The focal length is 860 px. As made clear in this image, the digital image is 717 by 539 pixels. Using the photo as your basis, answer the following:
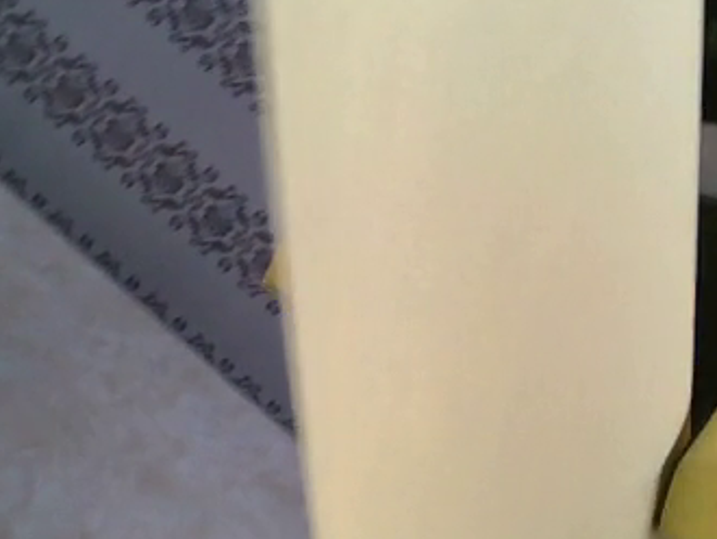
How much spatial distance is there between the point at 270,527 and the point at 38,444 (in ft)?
0.58

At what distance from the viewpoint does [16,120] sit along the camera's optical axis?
0.81 meters

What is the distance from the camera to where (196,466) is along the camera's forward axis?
1.988ft

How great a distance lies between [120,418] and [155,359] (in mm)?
90

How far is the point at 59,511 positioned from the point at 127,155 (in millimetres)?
393

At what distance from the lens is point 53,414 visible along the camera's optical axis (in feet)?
1.81

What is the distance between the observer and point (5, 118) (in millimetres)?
816

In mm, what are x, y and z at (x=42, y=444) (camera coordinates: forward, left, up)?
(523, 198, -109)

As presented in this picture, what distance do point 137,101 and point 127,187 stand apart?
0.08 metres

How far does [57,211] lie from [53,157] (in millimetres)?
51

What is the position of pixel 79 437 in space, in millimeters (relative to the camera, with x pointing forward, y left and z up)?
(550, 183, -111)

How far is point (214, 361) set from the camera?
0.81 m

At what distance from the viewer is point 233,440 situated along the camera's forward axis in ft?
2.17

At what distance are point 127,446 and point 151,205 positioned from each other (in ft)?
0.95

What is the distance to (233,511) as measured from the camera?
0.59 metres

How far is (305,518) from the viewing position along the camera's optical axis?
64.1 cm

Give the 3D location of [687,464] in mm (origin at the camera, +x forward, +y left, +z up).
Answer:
(148, -58, -34)

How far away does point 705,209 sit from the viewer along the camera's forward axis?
205mm
